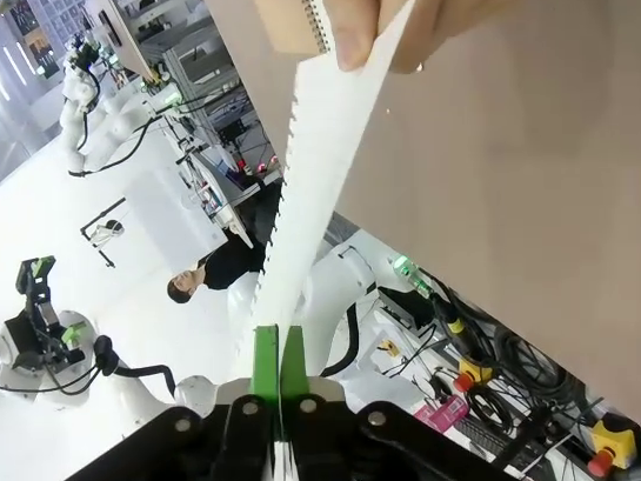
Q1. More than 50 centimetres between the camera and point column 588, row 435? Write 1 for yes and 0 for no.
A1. 1

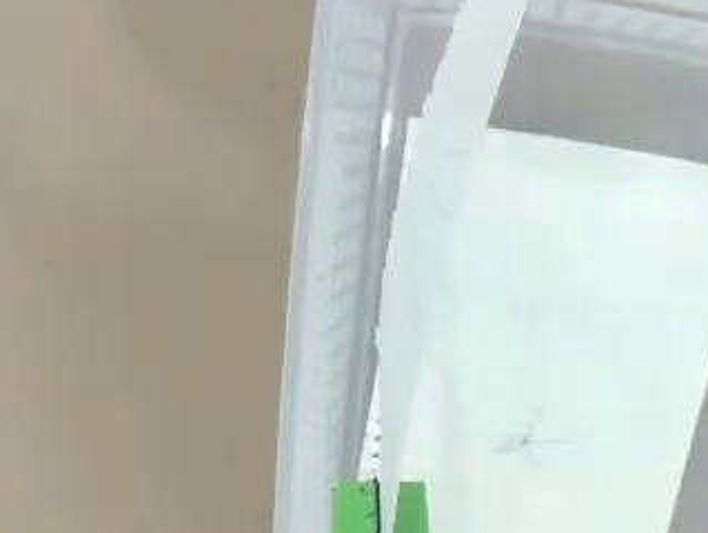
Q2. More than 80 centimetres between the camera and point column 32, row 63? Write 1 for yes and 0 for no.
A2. 0

